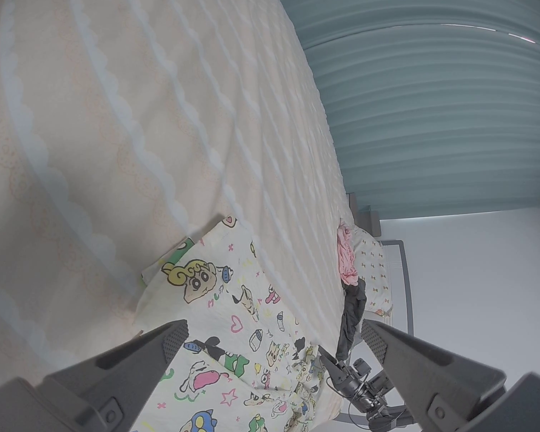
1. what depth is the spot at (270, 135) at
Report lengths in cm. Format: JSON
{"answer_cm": 36.0}
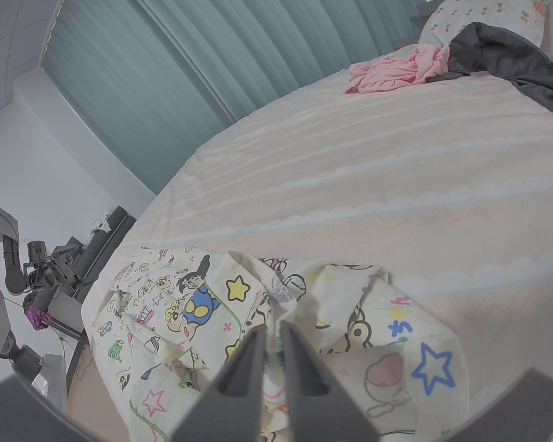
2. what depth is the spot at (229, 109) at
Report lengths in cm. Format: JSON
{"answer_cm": 137.1}
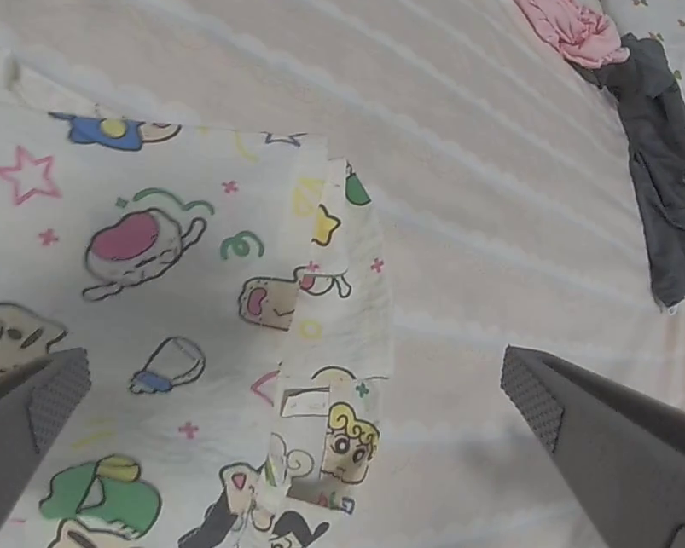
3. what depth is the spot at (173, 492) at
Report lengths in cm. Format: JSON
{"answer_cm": 16.6}
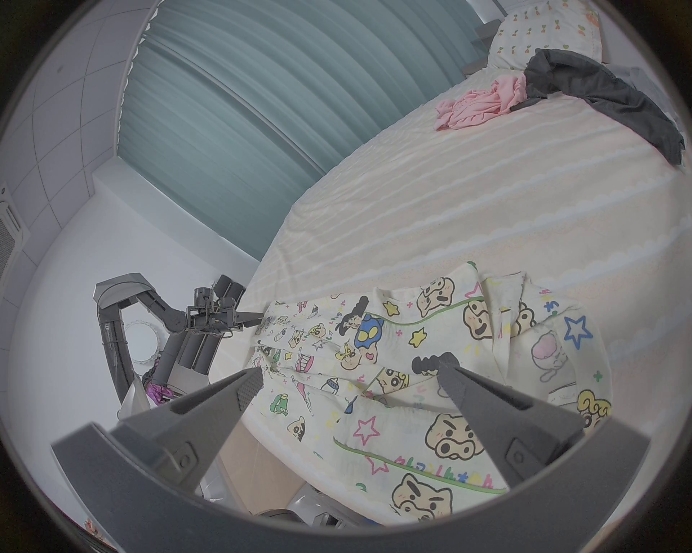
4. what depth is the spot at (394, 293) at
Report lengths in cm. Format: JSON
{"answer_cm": 24.5}
